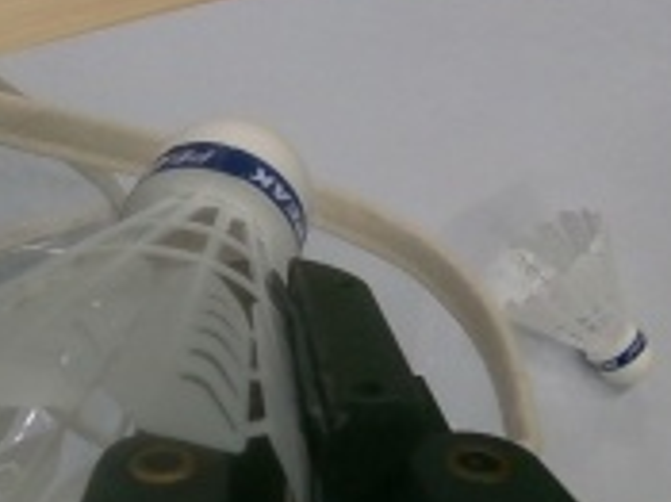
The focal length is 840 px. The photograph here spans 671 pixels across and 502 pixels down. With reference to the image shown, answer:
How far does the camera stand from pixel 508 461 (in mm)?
75

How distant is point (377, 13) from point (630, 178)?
160mm

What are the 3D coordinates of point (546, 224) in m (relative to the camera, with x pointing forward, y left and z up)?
(0.419, -0.098, 0.012)

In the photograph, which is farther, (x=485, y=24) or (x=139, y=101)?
(x=485, y=24)

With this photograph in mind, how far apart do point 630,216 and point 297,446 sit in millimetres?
409

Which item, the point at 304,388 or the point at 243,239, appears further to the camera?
the point at 243,239

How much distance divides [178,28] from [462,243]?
0.17 metres

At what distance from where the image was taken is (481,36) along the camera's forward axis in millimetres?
478

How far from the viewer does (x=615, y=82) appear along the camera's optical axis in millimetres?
502

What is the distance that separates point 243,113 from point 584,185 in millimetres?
185

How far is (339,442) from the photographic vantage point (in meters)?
0.08

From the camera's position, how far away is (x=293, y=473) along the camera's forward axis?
8.4 centimetres

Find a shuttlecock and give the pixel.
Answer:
[185, 296]

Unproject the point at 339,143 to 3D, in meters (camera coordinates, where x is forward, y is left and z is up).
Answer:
(0.412, 0.000, 0.052)

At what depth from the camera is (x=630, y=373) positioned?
0.40m

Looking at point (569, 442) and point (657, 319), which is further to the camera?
point (657, 319)

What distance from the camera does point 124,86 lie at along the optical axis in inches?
14.86

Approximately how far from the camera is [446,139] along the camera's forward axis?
1.438 ft
